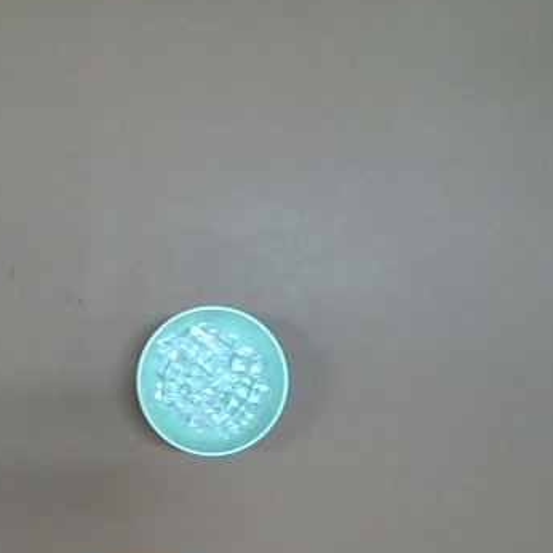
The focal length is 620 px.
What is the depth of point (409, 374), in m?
0.603
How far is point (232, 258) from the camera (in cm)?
59.3
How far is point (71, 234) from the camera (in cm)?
59.0
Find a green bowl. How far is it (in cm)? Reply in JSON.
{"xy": [210, 363], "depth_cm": 58.1}
